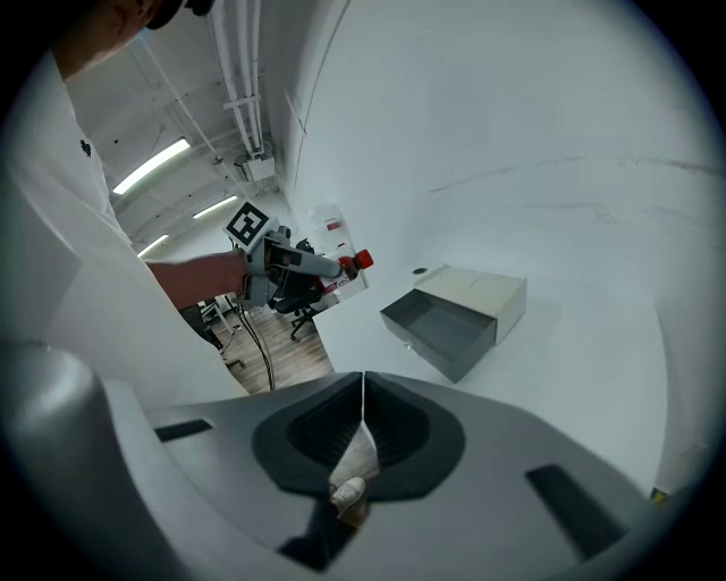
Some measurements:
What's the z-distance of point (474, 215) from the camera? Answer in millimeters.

449

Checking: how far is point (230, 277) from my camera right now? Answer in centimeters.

22.4

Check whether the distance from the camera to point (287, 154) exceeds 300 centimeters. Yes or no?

no

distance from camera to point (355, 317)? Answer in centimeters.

49.9

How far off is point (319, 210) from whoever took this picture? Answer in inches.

50.9

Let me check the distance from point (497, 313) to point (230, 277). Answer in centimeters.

40.2

